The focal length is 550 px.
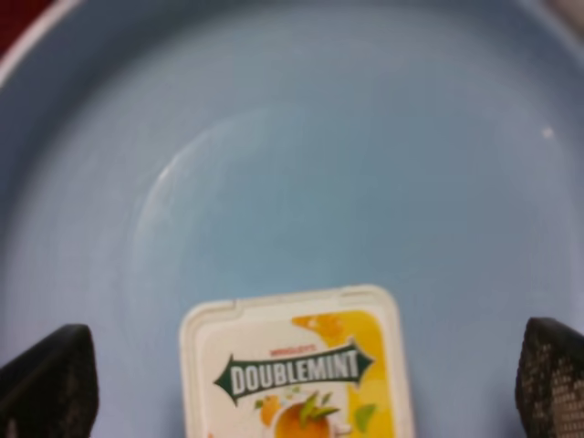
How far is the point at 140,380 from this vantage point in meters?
0.175

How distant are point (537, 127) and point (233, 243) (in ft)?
0.357

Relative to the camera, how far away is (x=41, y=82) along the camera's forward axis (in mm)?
160

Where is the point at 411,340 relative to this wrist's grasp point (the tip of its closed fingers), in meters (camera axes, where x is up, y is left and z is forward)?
(-0.010, -0.036, 0.063)

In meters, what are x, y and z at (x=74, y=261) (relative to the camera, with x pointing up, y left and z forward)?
(-0.013, 0.069, 0.175)

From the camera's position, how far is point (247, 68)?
188 millimetres

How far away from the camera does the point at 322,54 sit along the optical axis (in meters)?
0.190

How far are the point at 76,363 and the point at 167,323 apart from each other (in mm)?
64

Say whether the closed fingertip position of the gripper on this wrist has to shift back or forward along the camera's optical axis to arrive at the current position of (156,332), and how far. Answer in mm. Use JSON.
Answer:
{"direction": "forward", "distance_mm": 58}

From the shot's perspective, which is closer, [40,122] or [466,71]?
[40,122]

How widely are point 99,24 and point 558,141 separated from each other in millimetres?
149

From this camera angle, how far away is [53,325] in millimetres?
172

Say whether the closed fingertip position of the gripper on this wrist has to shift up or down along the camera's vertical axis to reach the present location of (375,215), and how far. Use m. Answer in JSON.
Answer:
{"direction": "up", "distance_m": 0.031}

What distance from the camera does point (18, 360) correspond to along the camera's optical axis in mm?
99

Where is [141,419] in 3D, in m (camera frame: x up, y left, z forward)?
(-0.062, 0.047, 0.173)

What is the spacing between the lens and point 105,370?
0.174 metres

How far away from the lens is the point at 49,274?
0.173m

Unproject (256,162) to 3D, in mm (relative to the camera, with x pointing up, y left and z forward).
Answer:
(19, 12, 187)

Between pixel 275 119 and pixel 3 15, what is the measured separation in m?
0.097

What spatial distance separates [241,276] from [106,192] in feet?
0.166

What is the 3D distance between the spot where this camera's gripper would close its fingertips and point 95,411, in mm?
49

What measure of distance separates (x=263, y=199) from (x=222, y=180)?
0.59 inches

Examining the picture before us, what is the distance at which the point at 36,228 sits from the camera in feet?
0.561
